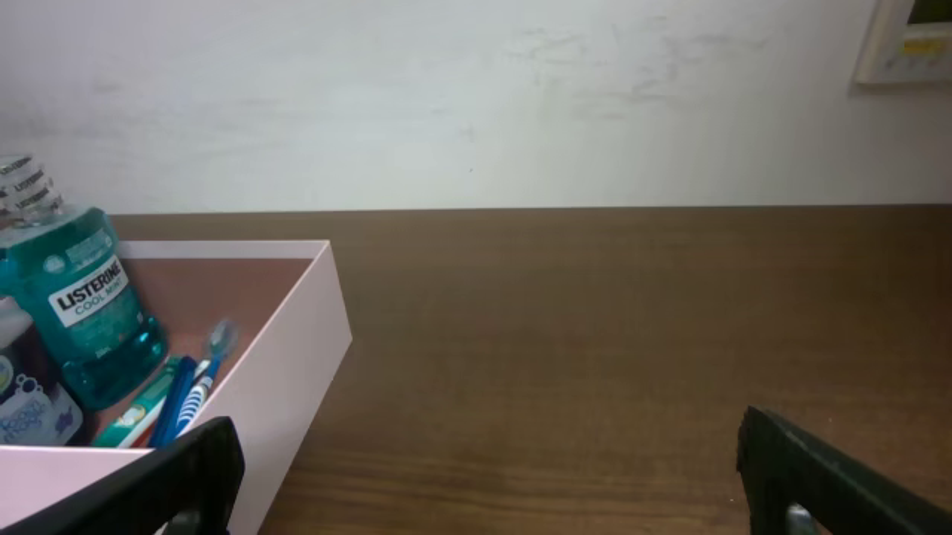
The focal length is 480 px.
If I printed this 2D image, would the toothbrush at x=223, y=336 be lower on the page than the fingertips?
No.
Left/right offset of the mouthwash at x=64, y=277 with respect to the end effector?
The lateral move that lines the hand up with the mouthwash at x=64, y=277 is 10.3 inches left.
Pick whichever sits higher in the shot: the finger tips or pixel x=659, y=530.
The finger tips are higher in the shot.
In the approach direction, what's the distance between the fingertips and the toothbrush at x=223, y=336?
Moving straight along its axis, the tool tip reaches the level of the toothbrush at x=223, y=336 after 10.2 inches.
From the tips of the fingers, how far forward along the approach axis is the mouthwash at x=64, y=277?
In the pointing direction, the distance still to close between the jaws and the mouthwash at x=64, y=277 is 7.9 inches.
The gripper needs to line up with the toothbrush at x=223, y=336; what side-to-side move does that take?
To line the gripper up with the toothbrush at x=223, y=336, it needs to move 8.1 inches left.
